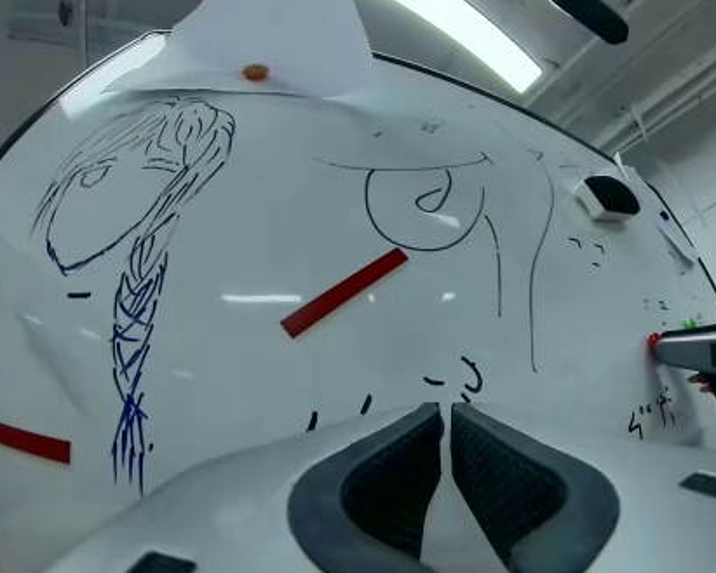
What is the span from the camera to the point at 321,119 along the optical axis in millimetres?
217

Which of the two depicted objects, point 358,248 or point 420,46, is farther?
point 420,46

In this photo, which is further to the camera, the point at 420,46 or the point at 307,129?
the point at 420,46

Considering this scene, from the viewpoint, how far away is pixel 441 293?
14.9 cm

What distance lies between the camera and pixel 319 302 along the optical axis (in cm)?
13.8

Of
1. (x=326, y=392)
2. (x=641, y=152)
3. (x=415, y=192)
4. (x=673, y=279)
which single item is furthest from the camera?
(x=641, y=152)

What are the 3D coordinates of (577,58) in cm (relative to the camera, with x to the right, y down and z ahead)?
(129.4, -152.0, 95.0)

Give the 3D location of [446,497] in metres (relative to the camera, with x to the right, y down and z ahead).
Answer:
(0.035, 0.100, 0.100)

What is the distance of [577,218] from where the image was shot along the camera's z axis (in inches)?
8.63

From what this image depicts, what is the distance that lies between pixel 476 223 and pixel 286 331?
152 millimetres

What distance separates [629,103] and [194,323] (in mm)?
2743

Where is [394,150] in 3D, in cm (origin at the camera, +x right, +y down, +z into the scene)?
(2.7, -11.8, 21.1)

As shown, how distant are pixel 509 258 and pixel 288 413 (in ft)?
0.563

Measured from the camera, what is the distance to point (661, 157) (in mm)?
1136

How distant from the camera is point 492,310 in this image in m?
0.147

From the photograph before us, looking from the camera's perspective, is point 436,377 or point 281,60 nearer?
point 436,377

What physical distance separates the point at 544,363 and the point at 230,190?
227 millimetres

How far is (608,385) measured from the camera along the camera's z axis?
128mm

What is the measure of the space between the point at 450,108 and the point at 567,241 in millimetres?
224

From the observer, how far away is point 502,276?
0.162 metres

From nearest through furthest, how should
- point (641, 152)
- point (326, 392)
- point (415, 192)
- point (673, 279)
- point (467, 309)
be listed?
point (326, 392), point (467, 309), point (415, 192), point (673, 279), point (641, 152)

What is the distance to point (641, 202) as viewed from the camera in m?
0.310

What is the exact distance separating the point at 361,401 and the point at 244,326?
0.064 m
